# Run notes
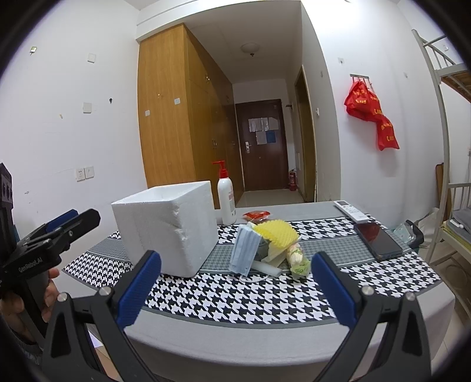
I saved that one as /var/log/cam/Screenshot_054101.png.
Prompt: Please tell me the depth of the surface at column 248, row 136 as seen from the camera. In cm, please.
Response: Around 381.2 centimetres

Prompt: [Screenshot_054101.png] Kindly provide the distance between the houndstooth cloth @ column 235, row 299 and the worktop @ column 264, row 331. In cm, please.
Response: Around 8.0 centimetres

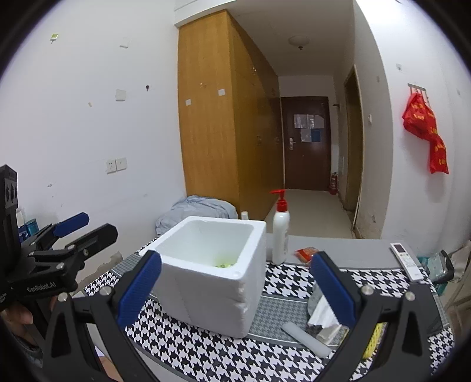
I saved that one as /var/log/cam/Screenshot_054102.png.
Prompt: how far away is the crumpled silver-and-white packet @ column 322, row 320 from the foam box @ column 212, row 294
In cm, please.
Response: Around 19.3 centimetres

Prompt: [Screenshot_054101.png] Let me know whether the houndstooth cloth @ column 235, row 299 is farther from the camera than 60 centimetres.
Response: No

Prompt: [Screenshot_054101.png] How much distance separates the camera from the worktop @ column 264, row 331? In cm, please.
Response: Around 19.2 centimetres

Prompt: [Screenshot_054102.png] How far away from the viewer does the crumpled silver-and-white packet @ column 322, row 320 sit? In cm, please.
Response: Around 22.7 centimetres

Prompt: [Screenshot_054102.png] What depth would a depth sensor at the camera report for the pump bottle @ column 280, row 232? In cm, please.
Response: Around 42.4 centimetres

